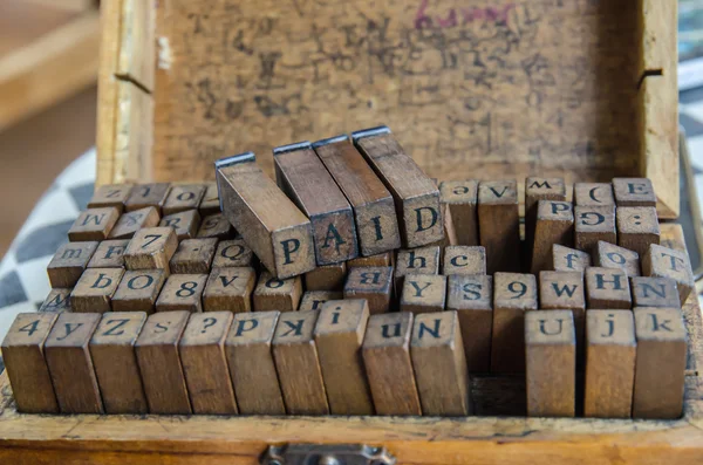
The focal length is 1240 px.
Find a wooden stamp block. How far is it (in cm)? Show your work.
Position in the image: (265, 217)
Opposite edges: (223, 158), (305, 272)
Apparent size = sqrt((305 - 223)^2 + (272 - 158)^2) = 140 px
Physical size: about 3.0 cm
Depth = focal length * physical size / apparent size = 1240 * 3.0 / 140 = 26.6 cm
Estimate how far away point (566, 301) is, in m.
0.248
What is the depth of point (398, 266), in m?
0.268
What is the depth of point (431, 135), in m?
0.327
